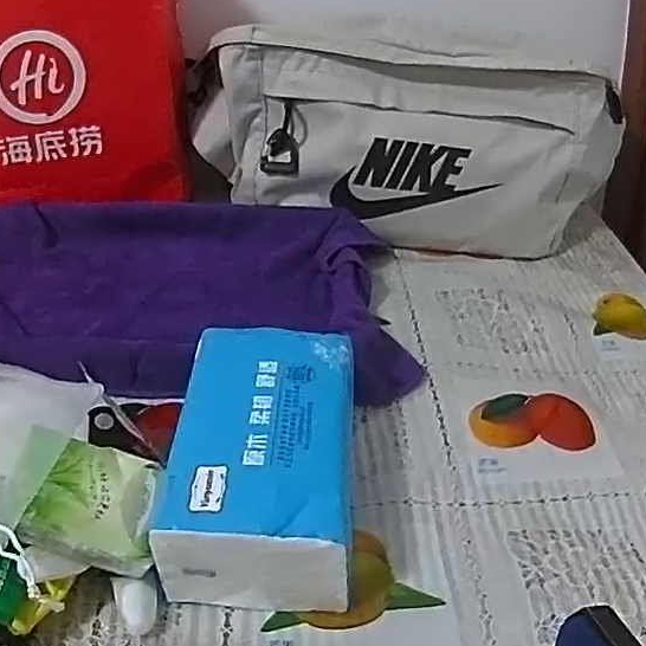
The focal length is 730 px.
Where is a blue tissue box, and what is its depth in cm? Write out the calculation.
Position in the image: (249, 525)
Edges: (167, 466), (349, 471)
Apparent span = √((349 − 167)² + (471 − 466)²) = 182 px
Real span ≈ 8.6 cm
Distance = focal length × real span / apparent span = 730 × 8.6 / 182 = 34.5 cm
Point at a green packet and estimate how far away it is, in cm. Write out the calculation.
Position in the image: (91, 510)
Edges: (40, 486), (149, 522)
Apparent span = √((149 − 40)² + (522 − 486)²) = 115 px
Real span ≈ 5.3 cm
Distance = focal length × real span / apparent span = 730 × 5.3 / 115 = 33.6 cm
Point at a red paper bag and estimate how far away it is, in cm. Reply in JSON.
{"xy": [45, 50], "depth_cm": 54.8}
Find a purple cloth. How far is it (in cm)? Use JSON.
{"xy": [111, 291], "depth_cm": 57.1}
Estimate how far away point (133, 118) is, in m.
0.59
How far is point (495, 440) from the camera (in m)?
0.43
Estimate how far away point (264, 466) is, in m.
0.34
